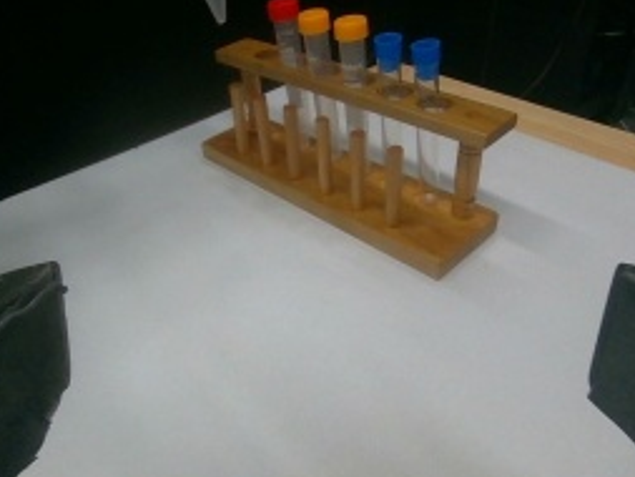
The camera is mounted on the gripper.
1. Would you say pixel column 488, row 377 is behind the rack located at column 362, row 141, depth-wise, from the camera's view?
Nope
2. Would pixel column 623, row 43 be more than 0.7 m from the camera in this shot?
Yep
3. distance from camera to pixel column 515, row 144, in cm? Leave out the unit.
46.4
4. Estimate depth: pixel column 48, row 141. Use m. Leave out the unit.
1.017
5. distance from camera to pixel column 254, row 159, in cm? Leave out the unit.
43.5
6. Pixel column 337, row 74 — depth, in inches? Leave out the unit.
15.2
